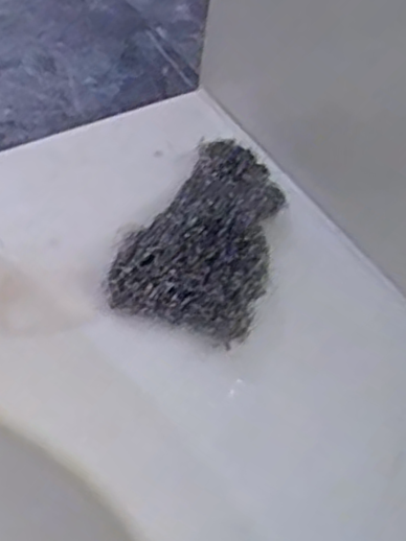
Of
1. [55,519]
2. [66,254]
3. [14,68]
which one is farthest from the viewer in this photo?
[14,68]

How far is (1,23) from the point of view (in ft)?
4.673

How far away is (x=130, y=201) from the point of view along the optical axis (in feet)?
1.428

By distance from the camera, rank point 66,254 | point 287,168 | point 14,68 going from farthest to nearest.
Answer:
point 14,68
point 287,168
point 66,254

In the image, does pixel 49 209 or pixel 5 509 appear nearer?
pixel 5 509

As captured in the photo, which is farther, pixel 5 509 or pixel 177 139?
pixel 177 139

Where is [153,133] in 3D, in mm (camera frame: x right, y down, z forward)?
(-31, -85, 475)

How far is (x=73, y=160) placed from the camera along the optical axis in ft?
1.513

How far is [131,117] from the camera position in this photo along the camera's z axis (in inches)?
19.30

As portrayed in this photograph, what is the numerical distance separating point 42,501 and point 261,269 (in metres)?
0.155

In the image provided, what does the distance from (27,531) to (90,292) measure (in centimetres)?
12.2

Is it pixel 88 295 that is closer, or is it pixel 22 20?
pixel 88 295

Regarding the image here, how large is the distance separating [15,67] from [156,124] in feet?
3.155

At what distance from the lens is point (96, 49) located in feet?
4.751

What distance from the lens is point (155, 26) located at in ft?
4.844

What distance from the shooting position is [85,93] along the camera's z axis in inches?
53.54

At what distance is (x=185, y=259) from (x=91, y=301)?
5.3 centimetres

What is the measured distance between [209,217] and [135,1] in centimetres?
123.1

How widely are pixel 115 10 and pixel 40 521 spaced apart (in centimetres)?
130.3

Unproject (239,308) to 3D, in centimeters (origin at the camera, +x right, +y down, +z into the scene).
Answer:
(1.7, 1.9, 36.9)

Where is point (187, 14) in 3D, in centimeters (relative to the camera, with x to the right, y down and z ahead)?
(-3.1, -49.1, 147.7)

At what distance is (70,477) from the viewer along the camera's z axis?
1.111 ft

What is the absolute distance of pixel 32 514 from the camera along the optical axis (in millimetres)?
359
